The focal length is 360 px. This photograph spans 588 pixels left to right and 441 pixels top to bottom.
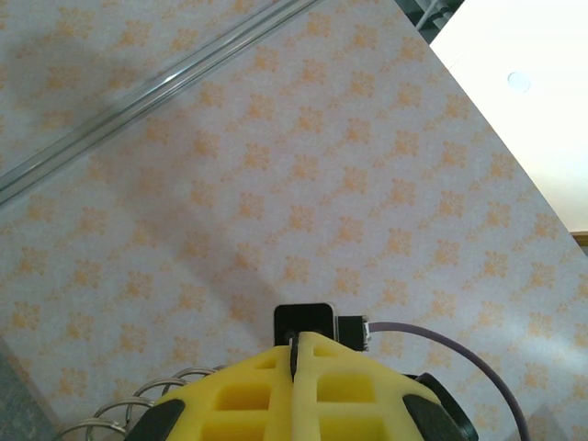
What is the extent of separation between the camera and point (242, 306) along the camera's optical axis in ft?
2.139

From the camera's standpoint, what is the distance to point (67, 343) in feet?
2.057

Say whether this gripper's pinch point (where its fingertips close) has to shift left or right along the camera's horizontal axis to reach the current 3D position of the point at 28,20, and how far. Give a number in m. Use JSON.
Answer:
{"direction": "left", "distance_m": 0.295}

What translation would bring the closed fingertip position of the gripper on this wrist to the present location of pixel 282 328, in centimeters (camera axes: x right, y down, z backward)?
(-0.6, 3.7, -14.8)

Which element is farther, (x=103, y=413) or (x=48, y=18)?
(x=103, y=413)

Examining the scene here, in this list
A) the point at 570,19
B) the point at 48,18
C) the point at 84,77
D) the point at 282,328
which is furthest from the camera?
the point at 570,19

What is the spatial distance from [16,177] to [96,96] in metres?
0.202

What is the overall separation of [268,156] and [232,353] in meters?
0.363

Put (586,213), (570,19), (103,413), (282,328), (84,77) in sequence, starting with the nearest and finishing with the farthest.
(282,328) < (84,77) < (103,413) < (570,19) < (586,213)

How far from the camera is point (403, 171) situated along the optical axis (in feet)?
2.248

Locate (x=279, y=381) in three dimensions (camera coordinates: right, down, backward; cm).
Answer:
(-0.2, 3.2, -7.3)

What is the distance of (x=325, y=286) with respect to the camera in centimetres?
66.4

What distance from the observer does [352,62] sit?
694 mm

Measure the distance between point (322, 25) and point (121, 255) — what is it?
575 millimetres

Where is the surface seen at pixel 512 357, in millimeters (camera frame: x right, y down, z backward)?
(418, 256, -672)

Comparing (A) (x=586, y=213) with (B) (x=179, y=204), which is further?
(A) (x=586, y=213)

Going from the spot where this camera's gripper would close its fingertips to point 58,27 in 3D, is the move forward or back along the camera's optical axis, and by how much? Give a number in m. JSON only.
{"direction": "forward", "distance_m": 0.339}

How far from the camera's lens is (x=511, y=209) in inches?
27.09

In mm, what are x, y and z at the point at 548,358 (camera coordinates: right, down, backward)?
(487, 259, -674)

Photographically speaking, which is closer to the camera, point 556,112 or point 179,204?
point 179,204

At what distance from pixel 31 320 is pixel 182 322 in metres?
0.260

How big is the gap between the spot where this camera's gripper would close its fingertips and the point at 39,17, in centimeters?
50.4

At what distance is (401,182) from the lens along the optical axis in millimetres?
683

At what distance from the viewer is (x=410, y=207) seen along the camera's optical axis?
681 mm

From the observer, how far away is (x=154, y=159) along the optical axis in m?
0.658

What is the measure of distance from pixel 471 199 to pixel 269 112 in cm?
41.9

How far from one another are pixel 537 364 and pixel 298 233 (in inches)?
20.17
